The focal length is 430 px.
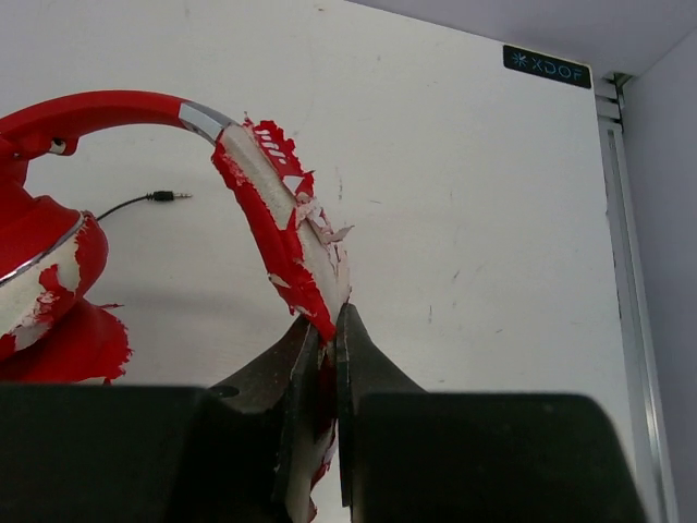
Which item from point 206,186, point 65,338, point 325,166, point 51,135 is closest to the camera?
point 51,135

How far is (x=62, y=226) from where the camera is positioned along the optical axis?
149 millimetres

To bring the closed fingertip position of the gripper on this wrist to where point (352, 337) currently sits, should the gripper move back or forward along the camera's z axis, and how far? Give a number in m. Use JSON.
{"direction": "back", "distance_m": 0.040}

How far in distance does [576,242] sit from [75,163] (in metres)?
0.453

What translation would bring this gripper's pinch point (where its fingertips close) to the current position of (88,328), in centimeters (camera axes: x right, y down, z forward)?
(-9.3, 0.6, 1.2)

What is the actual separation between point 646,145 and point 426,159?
0.286 m

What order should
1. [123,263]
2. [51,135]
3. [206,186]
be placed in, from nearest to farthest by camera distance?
[51,135] < [123,263] < [206,186]

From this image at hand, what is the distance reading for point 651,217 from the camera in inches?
18.13

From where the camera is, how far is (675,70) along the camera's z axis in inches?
18.72

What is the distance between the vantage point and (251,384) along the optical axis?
0.259 feet

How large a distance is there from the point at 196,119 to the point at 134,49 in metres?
0.346

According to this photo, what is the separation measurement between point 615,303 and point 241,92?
40.4cm

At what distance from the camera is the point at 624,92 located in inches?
20.79

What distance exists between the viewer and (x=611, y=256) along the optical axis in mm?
416

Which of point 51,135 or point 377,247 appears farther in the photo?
point 377,247

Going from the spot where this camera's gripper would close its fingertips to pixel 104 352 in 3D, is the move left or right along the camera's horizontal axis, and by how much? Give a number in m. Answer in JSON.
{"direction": "left", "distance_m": 0.088}

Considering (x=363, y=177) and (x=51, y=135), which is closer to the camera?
(x=51, y=135)

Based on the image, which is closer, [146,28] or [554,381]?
[554,381]

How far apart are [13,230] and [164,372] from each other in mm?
191

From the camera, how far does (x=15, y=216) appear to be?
0.142 meters

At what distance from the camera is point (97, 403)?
3.4 cm

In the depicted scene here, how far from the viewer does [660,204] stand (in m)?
0.458

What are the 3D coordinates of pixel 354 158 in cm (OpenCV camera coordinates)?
(0.5, -10.1, 39.4)

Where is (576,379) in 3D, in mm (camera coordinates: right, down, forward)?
(199, 97, 369)

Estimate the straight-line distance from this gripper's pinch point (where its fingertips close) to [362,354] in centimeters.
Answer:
5.3

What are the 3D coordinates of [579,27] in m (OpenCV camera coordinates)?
(0.259, -0.269, 0.471)

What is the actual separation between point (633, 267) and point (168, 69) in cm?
48.9
